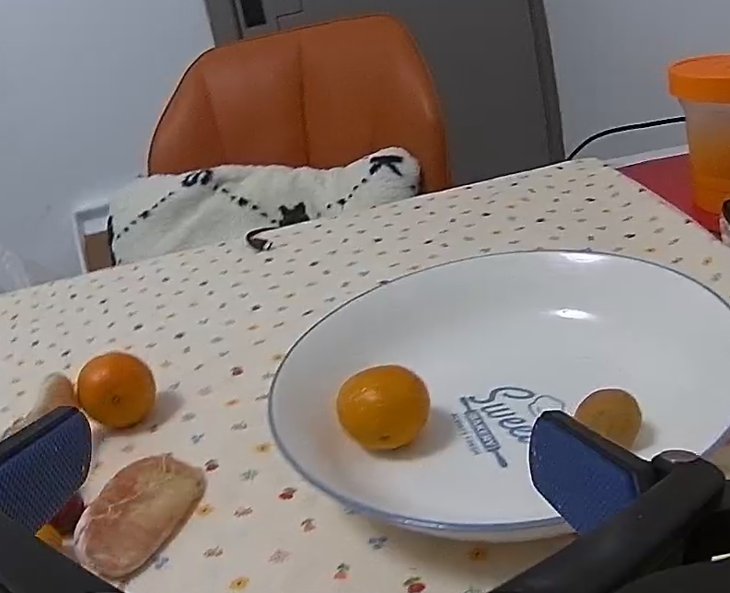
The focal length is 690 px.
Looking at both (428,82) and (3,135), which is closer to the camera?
(428,82)

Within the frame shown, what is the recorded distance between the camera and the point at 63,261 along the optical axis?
1833mm

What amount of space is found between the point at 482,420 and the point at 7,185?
1804 millimetres

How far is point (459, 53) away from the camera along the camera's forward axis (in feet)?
5.81

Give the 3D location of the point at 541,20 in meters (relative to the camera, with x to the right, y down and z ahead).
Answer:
(0.498, -0.748, 1.749)

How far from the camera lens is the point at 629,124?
1479 millimetres

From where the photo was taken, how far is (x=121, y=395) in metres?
0.34

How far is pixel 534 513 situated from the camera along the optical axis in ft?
0.80

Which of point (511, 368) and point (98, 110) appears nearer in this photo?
point (511, 368)

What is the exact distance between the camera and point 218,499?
0.29m

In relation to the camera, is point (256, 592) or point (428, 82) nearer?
point (256, 592)

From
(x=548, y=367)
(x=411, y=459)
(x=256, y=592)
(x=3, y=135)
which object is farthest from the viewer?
(x=3, y=135)

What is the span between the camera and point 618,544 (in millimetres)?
72

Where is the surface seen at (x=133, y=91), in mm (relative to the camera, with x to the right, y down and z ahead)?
(-609, -539, 1692)

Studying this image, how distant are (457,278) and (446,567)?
176 millimetres

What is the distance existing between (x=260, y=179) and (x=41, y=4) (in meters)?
1.09

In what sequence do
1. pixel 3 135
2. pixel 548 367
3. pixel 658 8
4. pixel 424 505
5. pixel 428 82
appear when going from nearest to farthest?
pixel 424 505, pixel 548 367, pixel 428 82, pixel 658 8, pixel 3 135

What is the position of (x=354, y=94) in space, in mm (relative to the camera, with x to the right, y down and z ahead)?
(-13, -299, 994)

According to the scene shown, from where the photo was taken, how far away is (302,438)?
277 mm

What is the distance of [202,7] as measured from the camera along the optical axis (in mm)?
1636

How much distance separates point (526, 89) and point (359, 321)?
1658 mm

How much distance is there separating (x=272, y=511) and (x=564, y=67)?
1707 mm

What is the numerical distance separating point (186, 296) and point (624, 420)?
35.9 centimetres
